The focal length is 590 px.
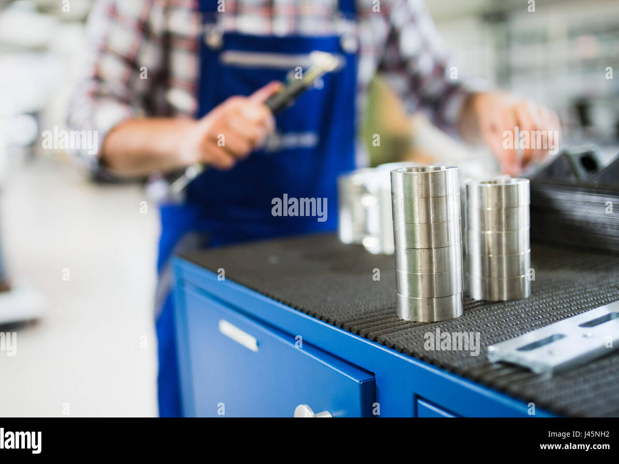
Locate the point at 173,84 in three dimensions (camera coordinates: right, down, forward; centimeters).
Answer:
(-34, -36, 146)

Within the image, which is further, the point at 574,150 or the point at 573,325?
the point at 574,150

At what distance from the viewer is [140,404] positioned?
87.2 inches

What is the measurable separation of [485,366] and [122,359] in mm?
2408

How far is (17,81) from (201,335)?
14.6 m

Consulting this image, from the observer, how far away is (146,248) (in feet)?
16.4

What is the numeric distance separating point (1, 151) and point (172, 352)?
1767 cm

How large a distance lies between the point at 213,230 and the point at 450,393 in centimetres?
96

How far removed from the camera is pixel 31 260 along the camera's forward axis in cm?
463

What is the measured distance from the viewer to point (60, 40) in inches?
410

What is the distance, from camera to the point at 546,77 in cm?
658

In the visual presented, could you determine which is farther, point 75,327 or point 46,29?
point 46,29

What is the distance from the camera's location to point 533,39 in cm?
679

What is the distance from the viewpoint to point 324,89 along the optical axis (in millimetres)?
1518

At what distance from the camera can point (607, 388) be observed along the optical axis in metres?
0.50

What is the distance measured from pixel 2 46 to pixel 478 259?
12236 millimetres

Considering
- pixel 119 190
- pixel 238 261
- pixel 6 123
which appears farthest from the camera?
pixel 6 123

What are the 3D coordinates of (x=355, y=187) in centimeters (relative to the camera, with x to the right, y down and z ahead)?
(9, -8, 112)

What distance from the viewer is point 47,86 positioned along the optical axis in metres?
13.4

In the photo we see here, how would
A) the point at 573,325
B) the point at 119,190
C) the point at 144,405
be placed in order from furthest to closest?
the point at 119,190 > the point at 144,405 > the point at 573,325

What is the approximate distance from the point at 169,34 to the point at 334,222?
0.62 meters

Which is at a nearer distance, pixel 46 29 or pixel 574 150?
pixel 574 150

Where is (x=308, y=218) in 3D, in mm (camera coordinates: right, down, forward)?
(-1, -35, 1518)
